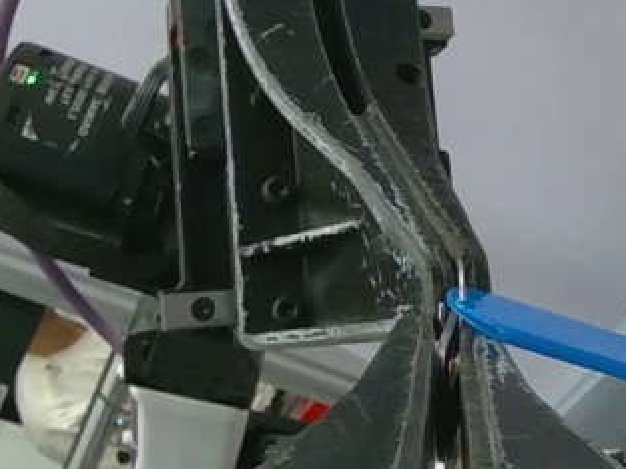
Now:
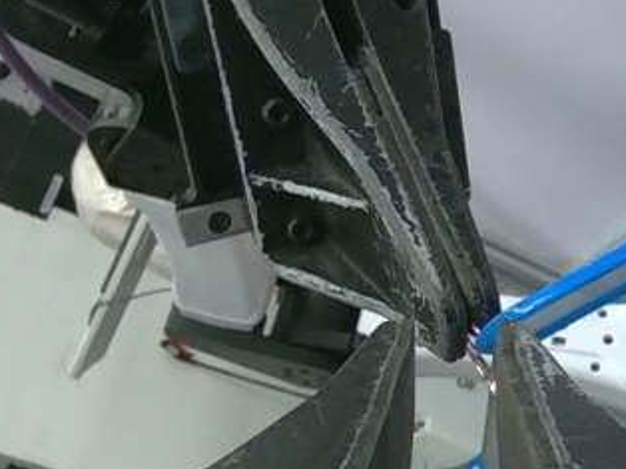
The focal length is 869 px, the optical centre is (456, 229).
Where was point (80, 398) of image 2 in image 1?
out of view
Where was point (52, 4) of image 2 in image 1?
moved
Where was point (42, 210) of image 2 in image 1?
out of view
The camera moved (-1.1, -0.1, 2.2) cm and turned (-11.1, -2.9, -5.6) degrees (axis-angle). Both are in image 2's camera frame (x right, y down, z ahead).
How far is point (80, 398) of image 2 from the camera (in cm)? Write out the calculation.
Same point in image 1: out of view, so can't triangulate
Depth ≈ 259.6 cm
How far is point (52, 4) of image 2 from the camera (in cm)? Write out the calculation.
Same point in image 1: it moved, so can't triangulate
Depth ≈ 26.6 cm
